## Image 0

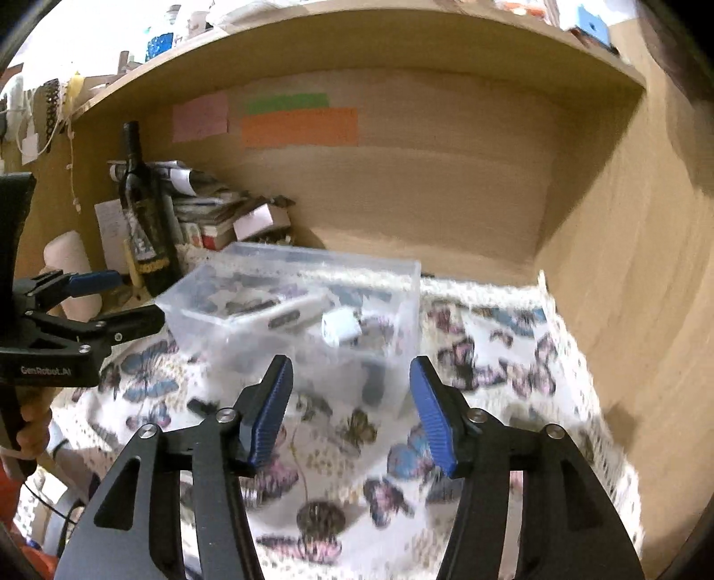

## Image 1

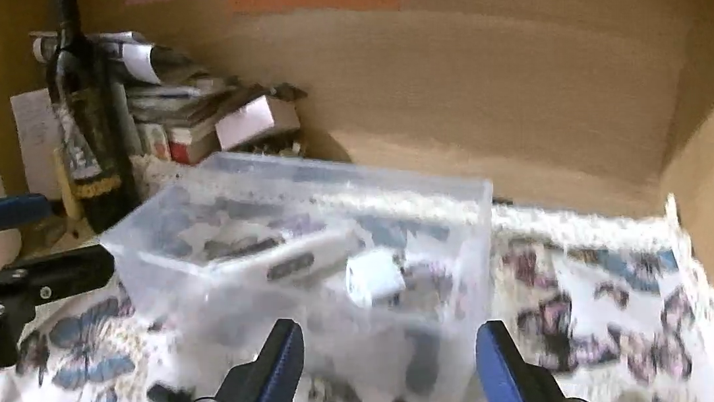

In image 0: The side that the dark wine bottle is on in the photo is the left.
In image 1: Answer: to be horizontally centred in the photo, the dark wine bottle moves right.
